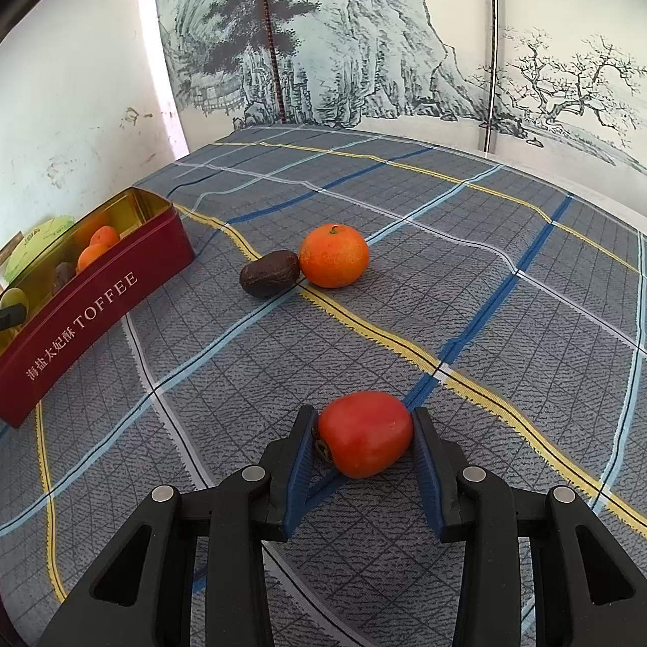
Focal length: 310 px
In this photo, the way the dark fruit at (264,278) must go, left or right, to reach the red tomato-like fruit at (367,430) is right.
the dark fruit at (264,278) is the destination; in depth from the camera, the red tomato-like fruit at (367,430) goes farther
The vertical direction in the picture that takes the red tomato-like fruit at (367,430) to the dark fruit at (264,278) is up.
